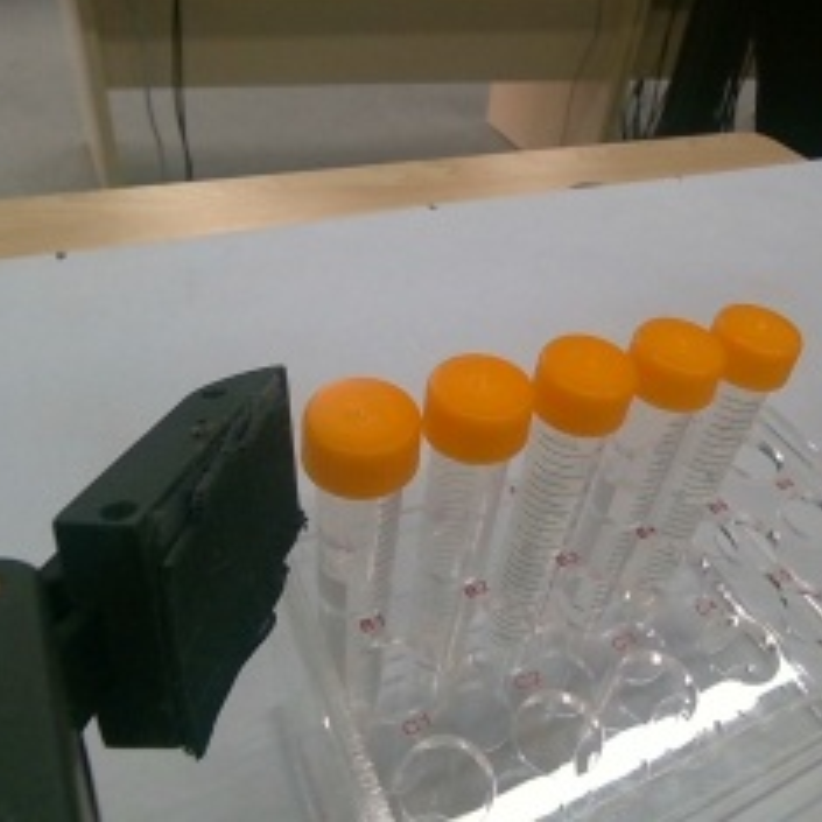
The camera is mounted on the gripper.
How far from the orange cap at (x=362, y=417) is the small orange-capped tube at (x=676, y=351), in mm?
72

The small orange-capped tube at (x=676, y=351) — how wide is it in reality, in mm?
19

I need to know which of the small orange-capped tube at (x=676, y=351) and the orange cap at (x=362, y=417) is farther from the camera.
small orange-capped tube

